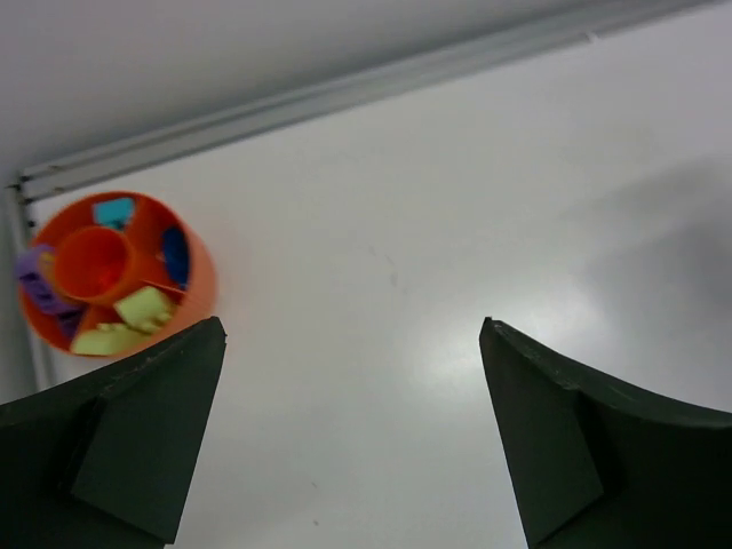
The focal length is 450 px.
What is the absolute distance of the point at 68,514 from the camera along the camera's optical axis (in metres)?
0.074

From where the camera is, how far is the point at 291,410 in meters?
0.443

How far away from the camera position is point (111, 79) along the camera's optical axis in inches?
17.48

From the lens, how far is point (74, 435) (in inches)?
2.98

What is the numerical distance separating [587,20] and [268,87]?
1.394 feet

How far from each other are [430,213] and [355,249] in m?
0.095

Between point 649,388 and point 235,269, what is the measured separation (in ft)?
1.478

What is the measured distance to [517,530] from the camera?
42.0 cm

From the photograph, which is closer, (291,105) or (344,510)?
(344,510)

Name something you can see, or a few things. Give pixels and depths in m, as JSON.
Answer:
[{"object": "purple brick", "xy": [34, 287], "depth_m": 0.370}, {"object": "blue brick", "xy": [174, 254], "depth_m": 0.434}, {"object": "orange bowl", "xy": [203, 292], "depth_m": 0.406}, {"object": "teal brick", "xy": [114, 211], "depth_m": 0.397}, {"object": "raised orange cup", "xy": [92, 261], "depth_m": 0.394}]

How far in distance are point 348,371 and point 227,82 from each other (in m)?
0.347

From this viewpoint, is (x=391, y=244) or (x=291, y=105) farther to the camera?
(x=291, y=105)

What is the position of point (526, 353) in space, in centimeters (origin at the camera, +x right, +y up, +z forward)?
(3.8, -1.9, 10.8)

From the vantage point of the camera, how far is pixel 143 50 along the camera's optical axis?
428 mm

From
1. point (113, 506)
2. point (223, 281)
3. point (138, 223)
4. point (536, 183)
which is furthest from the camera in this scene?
point (536, 183)

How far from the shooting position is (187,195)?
50.1 cm

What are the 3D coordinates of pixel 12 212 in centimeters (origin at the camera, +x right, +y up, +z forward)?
(-42.3, 7.4, 52.3)

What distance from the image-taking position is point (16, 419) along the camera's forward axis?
0.232 ft
